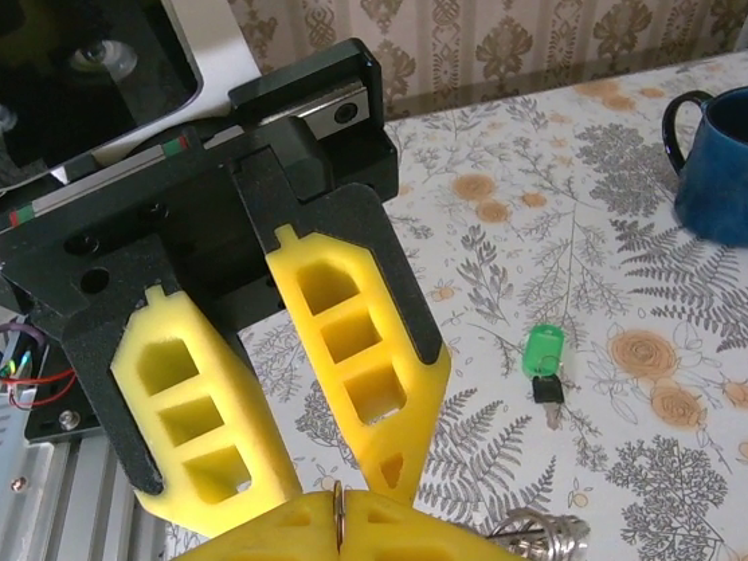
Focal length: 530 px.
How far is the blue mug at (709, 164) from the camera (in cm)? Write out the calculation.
Actual size ≈ 10.7 cm
Edge pixels: (709, 94), (709, 240)
Size in pixels = 240 − 94 = 146 px
Distance = focal length × actual size ÷ size in pixels = 530 × 10.7 ÷ 146 = 38.8 cm
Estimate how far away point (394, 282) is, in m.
0.106
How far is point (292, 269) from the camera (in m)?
0.106
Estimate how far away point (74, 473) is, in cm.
35.2
